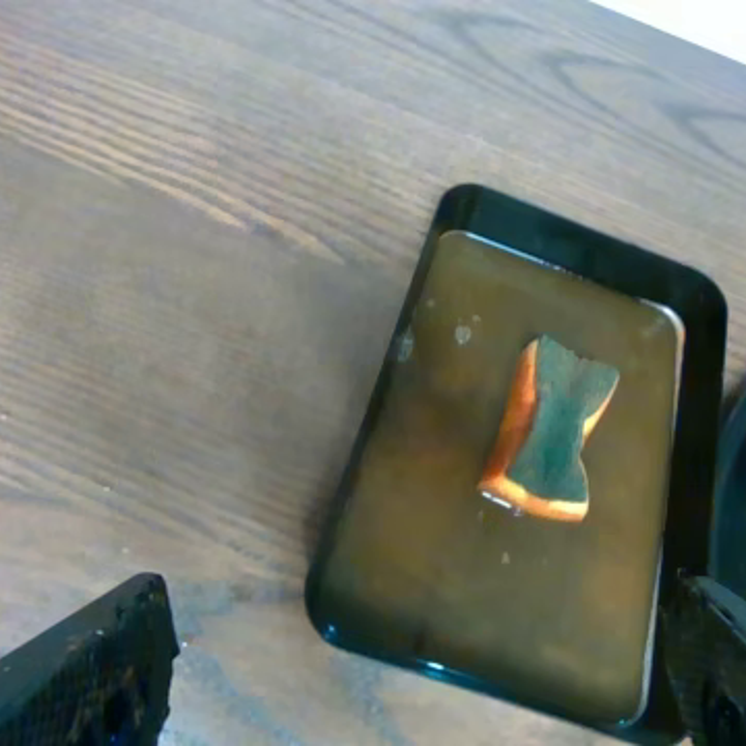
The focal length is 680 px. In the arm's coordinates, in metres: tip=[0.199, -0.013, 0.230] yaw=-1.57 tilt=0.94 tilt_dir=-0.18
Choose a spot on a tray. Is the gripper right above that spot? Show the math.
Tray: at (438, 529)
Where the gripper would land: (291, 676)
Error right in the image ≈ 0.068 m
Error up in the image ≈ 0.071 m
Image right, in the arm's axes = (cos(yaw), sin(yaw)) = (cos(-1.57), sin(-1.57)) = (0.001, -1.000)
Image up, in the arm's axes = (-sin(yaw), cos(yaw)) = (1.000, 0.001)
Move = error right × image right + error up × image up = 0.068 × (0.001, -1.000) + 0.071 × (1.000, 0.001) = (0.071, -0.068) m
Target = tip + move = (0.199, -0.013) + (0.071, -0.068) = (0.270, -0.081) m
Length of the move = √(0.071² + (-0.068)²) = 0.098 m
Lined up (within 0.02 m)? 0.098 ≥ 0.02, so no
